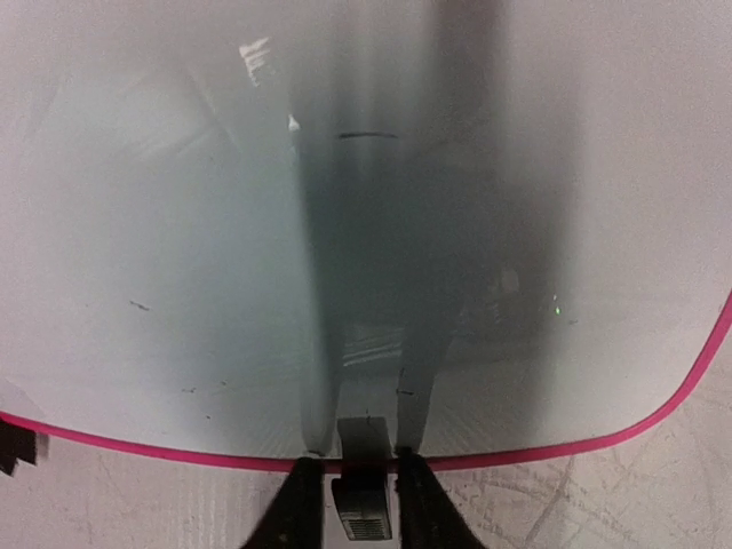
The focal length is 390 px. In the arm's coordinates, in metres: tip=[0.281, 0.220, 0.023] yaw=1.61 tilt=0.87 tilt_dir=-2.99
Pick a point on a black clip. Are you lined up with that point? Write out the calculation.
Black clip: pixel (364, 509)
Spot straight below the gripper: (366, 472)
Error right in the image ≈ 0.000 m
Error up in the image ≈ -0.010 m
Image right, in the arm's axes = (cos(yaw), sin(yaw)) = (cos(1.61), sin(1.61)) = (-0.039, 0.999)
Image up, in the arm's axes = (-sin(yaw), cos(yaw)) = (-0.999, -0.039)
Move = error right × image right + error up × image up = 0.000 × (-0.039, 0.999) + (-0.010) × (-0.999, -0.039) = (0.010, 0.000) m
Goal = tip + move = (0.281, 0.220) + (0.010, 0.000) = (0.291, 0.220) m
Distance to move = √(0.010² + 0.000²) = 0.010 m
Lined up (within 0.02 m)? 0.010 < 0.02, so yes
